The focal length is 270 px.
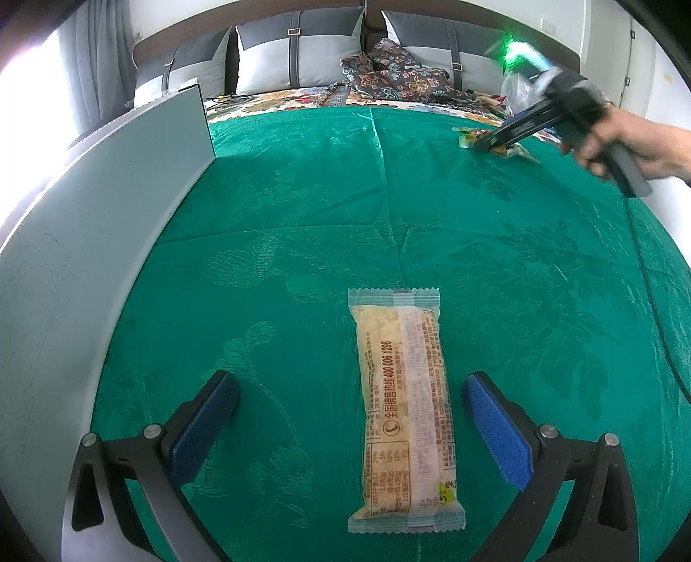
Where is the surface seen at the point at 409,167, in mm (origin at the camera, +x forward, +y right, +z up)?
(218, 55, 118)

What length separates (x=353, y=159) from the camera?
0.744 feet

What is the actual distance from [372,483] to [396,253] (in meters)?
0.120

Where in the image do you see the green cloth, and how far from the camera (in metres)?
[302, 216], 0.173 metres

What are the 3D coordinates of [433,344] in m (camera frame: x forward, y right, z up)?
(0.107, 0.036, -0.020)

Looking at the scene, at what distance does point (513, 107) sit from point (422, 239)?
1.128 m

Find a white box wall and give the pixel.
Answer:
(108, 216)

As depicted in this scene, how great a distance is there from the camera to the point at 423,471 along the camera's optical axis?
7.7 centimetres

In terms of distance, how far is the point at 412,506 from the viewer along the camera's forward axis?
2.74 inches

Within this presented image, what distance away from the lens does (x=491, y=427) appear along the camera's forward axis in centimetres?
7.7

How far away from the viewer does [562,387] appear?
9.9 centimetres

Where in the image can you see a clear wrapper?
(404, 411)

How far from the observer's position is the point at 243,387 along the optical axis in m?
0.105

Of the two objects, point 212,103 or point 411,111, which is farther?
point 212,103

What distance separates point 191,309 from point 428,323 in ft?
0.403

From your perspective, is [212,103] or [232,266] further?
[212,103]

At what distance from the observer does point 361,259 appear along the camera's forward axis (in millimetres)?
149

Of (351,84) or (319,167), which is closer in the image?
(319,167)

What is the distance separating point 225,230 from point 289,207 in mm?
49

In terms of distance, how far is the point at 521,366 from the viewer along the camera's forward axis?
0.355ft
